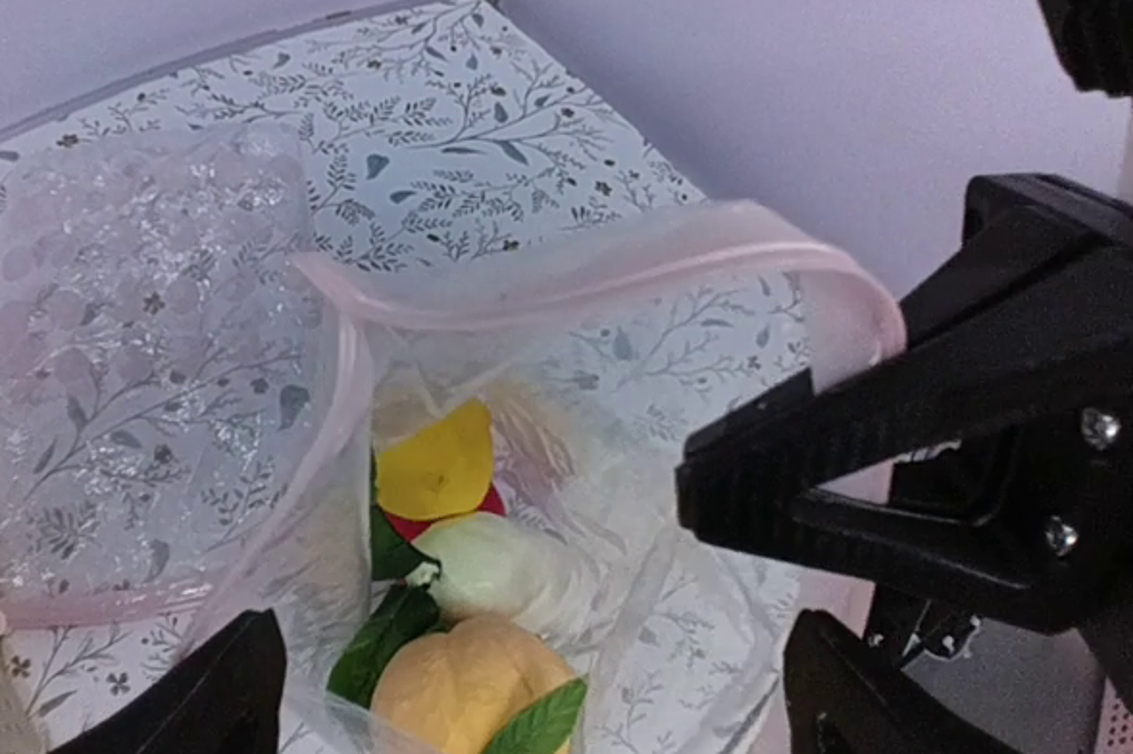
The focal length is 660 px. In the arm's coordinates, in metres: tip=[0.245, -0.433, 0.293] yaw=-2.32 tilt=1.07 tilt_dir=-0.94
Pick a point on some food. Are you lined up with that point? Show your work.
Food: at (458, 683)
Going straight down, the gripper lands at: (414, 678)
Offset right in the image ≈ 0.013 m
Offset up in the image ≈ -0.001 m
Image right, in the arm's axes = (cos(yaw), sin(yaw)) = (cos(-2.32), sin(-2.32)) = (-0.681, -0.732)
Image up, in the arm's axes = (-sin(yaw), cos(yaw)) = (0.732, -0.681)
Move = offset right * image right + offset up * image up = 0.013 * (-0.681, -0.732) + (-0.001) * (0.732, -0.681) = (-0.010, -0.009) m
New position = tip + move = (0.245, -0.433) + (-0.010, -0.009) = (0.235, -0.442) m
Length of the move = sqrt((-0.010)^2 + (-0.009)^2) = 0.013 m
Lined up (within 0.02 m)? 0.013 < 0.02, so yes
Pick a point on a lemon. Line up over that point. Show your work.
Lemon: at (433, 474)
Going straight down, the gripper lands at: (414, 678)
Offset right in the image ≈ 0.008 m
Offset up in the image ≈ 0.085 m
Image right, in the arm's axes = (cos(yaw), sin(yaw)) = (cos(-2.32), sin(-2.32)) = (-0.681, -0.732)
Image up, in the arm's axes = (-sin(yaw), cos(yaw)) = (0.732, -0.681)
Move = offset right * image right + offset up * image up = 0.008 * (-0.681, -0.732) + 0.085 * (0.732, -0.681) = (0.057, -0.064) m
New position = tip + move = (0.245, -0.433) + (0.057, -0.064) = (0.302, -0.497) m
Length of the move = sqrt(0.057^2 + (-0.064)^2) = 0.086 m
Lined up before moving (within 0.02 m)? 0.086 >= 0.02, so no
